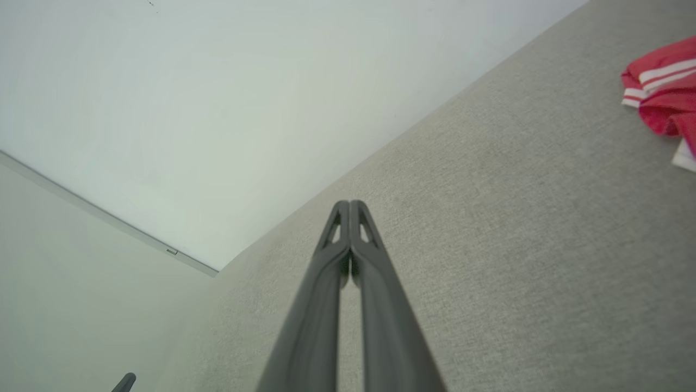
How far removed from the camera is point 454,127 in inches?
13.80

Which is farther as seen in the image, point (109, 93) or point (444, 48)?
point (109, 93)

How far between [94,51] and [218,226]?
0.583m

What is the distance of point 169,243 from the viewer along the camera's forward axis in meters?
1.037

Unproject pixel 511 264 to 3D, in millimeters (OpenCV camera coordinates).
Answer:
(119, 52, 190)

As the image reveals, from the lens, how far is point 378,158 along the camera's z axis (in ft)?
1.524

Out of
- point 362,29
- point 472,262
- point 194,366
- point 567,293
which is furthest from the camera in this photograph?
point 362,29

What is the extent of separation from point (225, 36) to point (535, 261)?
2.184ft

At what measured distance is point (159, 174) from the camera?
32.19 inches

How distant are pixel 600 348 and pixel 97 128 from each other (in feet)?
3.575

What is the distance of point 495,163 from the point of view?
25.7cm

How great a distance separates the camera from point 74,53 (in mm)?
614

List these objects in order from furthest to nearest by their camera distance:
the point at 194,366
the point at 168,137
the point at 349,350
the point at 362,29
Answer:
the point at 168,137 → the point at 362,29 → the point at 194,366 → the point at 349,350

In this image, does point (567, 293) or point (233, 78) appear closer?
point (567, 293)

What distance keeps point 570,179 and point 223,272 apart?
30.50 inches

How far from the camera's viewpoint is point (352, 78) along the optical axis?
0.589 metres

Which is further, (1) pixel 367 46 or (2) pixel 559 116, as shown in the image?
(1) pixel 367 46

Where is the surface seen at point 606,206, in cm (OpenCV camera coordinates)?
(17.3, 0.9, 17.0)

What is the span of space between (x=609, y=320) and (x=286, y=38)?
63.3 centimetres

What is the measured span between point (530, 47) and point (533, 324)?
375mm

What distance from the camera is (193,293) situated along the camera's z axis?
42.71 inches

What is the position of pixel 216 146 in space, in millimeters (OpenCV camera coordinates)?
(-362, -130, 731)

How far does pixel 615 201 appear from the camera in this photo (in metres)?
0.168
